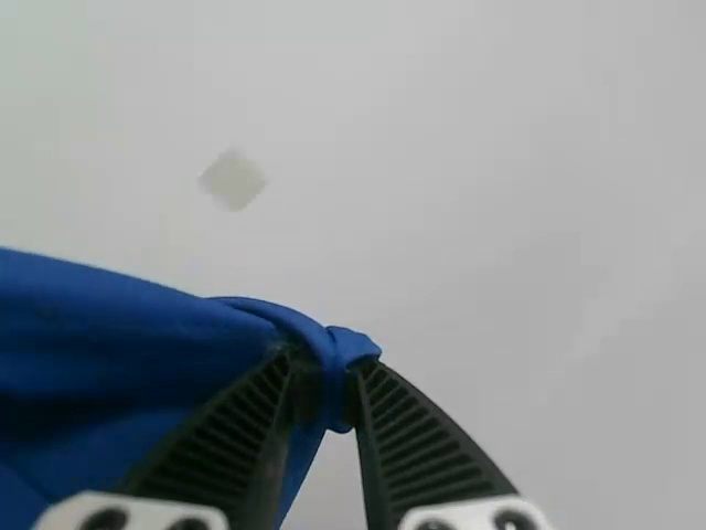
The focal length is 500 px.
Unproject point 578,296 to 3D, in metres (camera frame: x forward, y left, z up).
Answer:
(0.514, -0.221, -0.032)

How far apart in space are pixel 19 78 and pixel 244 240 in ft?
0.837

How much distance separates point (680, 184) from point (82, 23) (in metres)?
0.617

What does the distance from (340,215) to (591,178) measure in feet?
0.864

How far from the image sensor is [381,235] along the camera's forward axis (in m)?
0.493

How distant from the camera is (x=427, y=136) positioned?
0.498 meters

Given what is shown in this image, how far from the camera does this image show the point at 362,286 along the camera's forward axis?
49.0 centimetres

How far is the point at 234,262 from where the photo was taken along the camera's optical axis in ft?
1.576

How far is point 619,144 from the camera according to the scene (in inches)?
20.42

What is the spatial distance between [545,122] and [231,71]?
318 millimetres

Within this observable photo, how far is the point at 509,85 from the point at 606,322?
264mm

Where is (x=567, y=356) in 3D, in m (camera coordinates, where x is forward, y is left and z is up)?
(0.513, -0.209, -0.093)

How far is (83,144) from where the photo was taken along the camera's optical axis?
0.468 m

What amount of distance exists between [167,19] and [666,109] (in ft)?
1.684

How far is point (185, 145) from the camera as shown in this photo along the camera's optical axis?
47.6 cm

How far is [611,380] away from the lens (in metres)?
0.518

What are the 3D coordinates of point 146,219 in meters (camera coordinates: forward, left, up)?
(0.473, 0.207, 0.044)

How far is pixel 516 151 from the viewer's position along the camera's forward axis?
508mm

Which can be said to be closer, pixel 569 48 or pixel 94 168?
pixel 94 168

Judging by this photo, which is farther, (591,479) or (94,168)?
(591,479)
